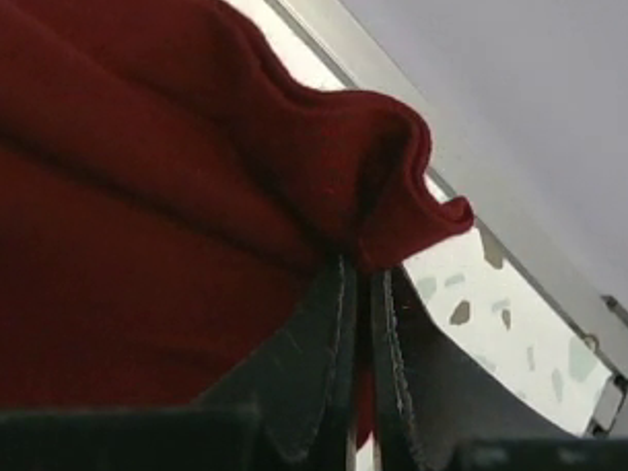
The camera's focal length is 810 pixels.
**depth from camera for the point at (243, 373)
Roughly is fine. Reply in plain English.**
The range from the camera to the point at (243, 373) is 0.09m.

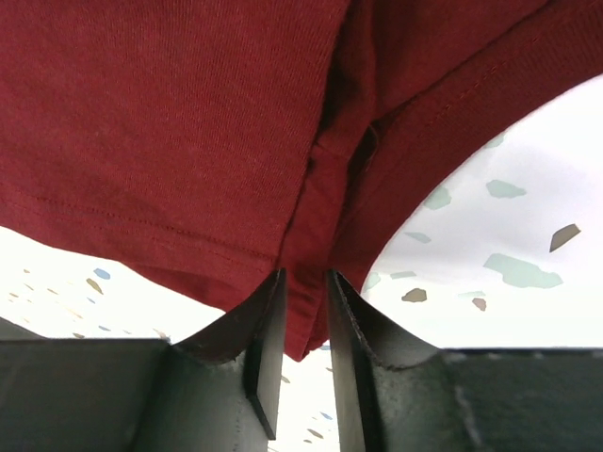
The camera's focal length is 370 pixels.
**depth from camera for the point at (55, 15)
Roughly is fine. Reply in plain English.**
The range from the camera to the point at (55, 15) is 0.10m.

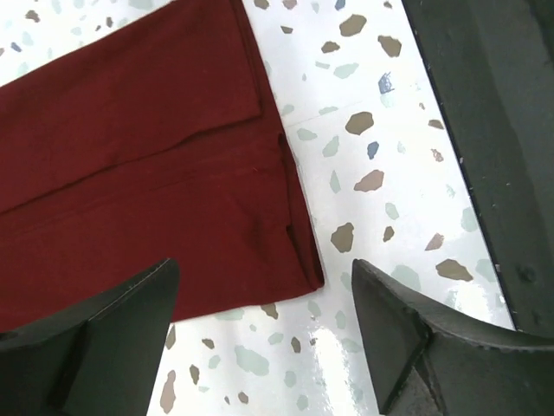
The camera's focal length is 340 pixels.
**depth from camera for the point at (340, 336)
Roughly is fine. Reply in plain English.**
The range from the camera to the point at (340, 336) is 0.22m.

